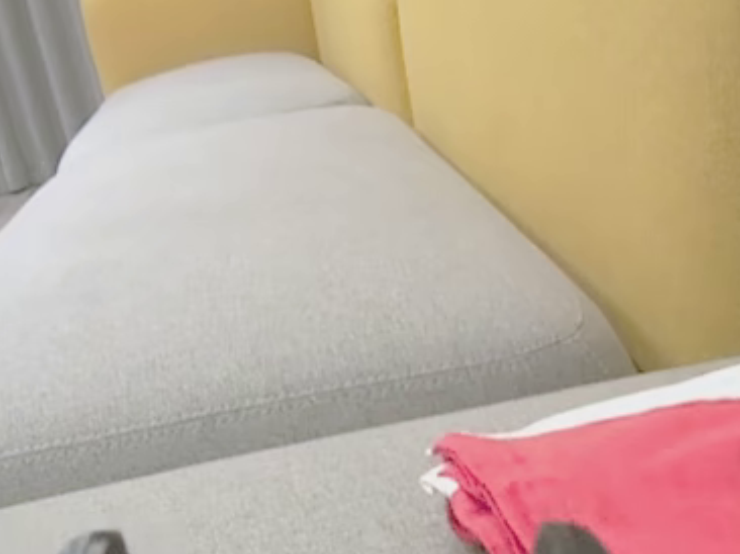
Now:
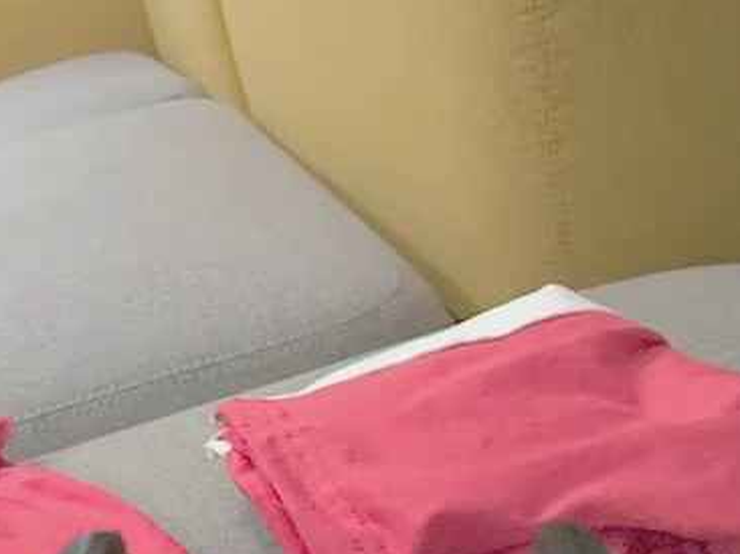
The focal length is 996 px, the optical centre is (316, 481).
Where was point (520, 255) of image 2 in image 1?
[718, 303]
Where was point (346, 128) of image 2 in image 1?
[528, 151]
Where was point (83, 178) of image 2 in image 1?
[253, 178]
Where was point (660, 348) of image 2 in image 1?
out of view
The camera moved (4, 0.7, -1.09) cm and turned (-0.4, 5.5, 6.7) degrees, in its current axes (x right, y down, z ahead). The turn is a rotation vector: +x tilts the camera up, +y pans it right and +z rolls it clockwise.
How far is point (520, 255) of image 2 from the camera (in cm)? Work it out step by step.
Same point in image 1: (718, 303)
Lens distortion: small
Without the rotation = (718, 303) rotated by (0.4, -5.5, -6.7) degrees = (588, 263)
Disparity in x = 588 - 520 = 68 px
Pixels from centre = 588 - 316 = 272 px
Depth = (focal length * move right - pixels from centre * move ahead) / disparity = (996 * 4 - 272 * (-1.09)) / 68 = (3984 - (-296.48)) / 68 = 4280.48 / 68 = 62.9 cm
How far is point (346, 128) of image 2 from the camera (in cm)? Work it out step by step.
Same point in image 1: (528, 151)
Lens distortion: small
Without the rotation = (528, 151) rotated by (0.4, -5.5, -6.7) degrees = (391, 131)
Disparity in x = 391 - 346 = 45 px
Pixels from centre = 391 - 316 = 75 px
Depth = (focal length * move right - pixels from centre * move ahead) / disparity = (996 * 4 - 75 * (-1.09)) / 45 = (3984 - (-81.75)) / 45 = 4065.75 / 45 = 90.3 cm
